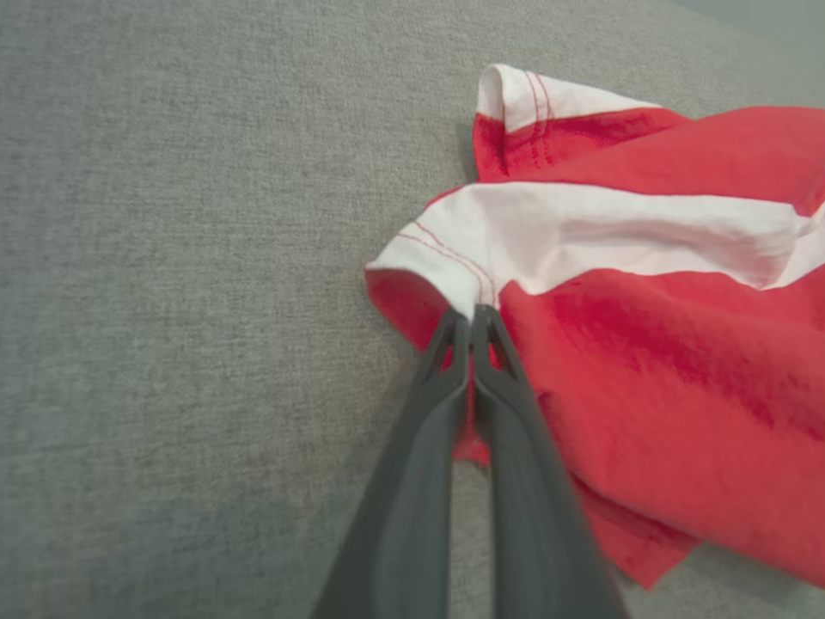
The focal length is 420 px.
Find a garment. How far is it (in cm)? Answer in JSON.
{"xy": [701, 254], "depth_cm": 14.8}
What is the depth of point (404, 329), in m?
0.124
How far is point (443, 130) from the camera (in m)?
0.163
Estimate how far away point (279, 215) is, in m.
0.127
